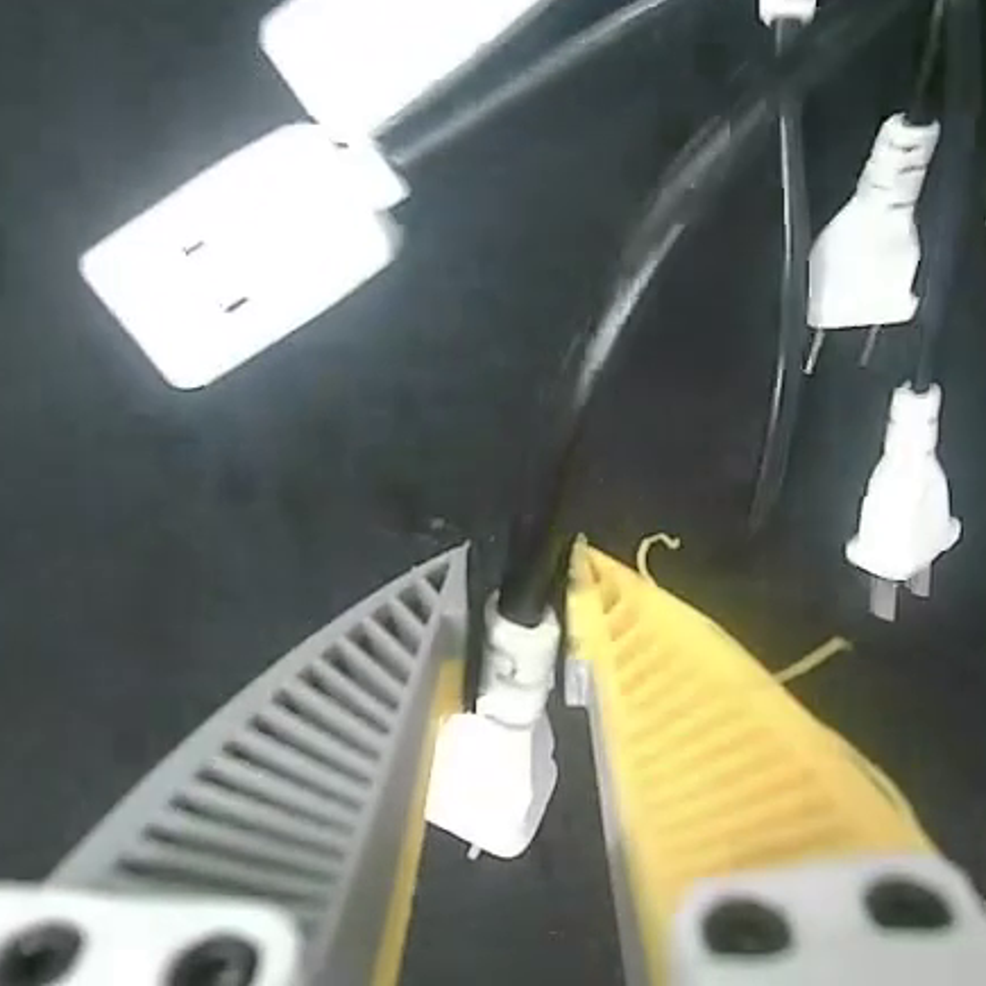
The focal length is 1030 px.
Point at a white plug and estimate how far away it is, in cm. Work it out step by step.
Pixel: (864, 250)
Opposite edges: (819, 238), (918, 250)
Span in the image = √((918 - 819)² + (250 - 238)²) = 100 px
Real span ≈ 1.8 cm
Depth = focal length × real span / span in the image = 1030 × 1.8 / 100 = 18.5 cm
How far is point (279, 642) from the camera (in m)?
0.245
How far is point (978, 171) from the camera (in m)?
0.193
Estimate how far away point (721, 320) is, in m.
0.206
